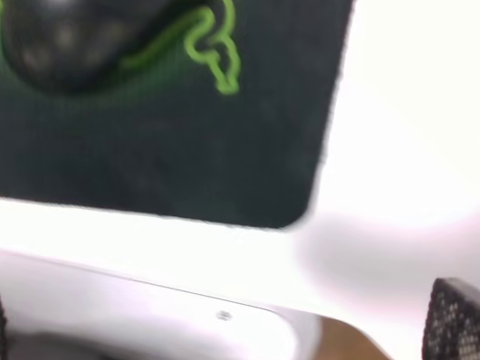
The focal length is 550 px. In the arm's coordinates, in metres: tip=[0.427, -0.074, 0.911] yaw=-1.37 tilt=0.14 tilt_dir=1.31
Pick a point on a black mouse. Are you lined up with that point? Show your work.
Black mouse: at (72, 18)
Going straight down, the gripper lands at: (228, 139)
Gap right in the image ~ -0.062 m
Gap up in the image ~ 0.057 m
Image right, in the arm's axes = (cos(yaw), sin(yaw)) = (cos(-1.37), sin(-1.37)) = (0.199, -0.980)
Image up, in the arm's axes = (-sin(yaw), cos(yaw)) = (0.980, 0.199)
Move = gap right * image right + gap up * image up = -0.062 * (0.199, -0.980) + 0.057 * (0.980, 0.199) = (0.044, 0.072) m
New position = tip + move = (0.427, -0.074) + (0.044, 0.072) = (0.471, -0.002) m
Length of the move = sqrt(0.044**2 + 0.072**2) = 0.084 m
Lined up (within 0.02 m)? 0.084 >= 0.02, so no
